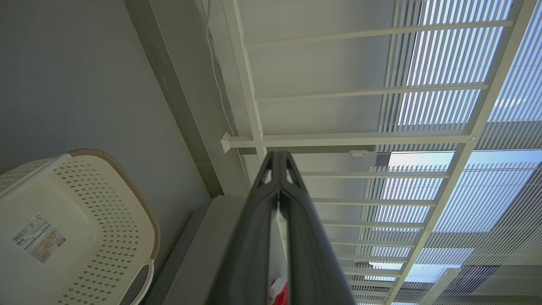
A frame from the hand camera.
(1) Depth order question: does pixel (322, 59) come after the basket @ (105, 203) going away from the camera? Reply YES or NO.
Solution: YES.
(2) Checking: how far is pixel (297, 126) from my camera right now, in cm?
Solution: The camera is 108.7 centimeters from pixel (297, 126).
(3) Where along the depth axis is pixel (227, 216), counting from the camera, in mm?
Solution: 670 millimeters or so.
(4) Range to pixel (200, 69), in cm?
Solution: About 73.1 centimeters.
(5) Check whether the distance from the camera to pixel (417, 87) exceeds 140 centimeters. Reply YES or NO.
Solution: NO.
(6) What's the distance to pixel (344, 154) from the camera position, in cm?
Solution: Roughly 108.1 centimeters.
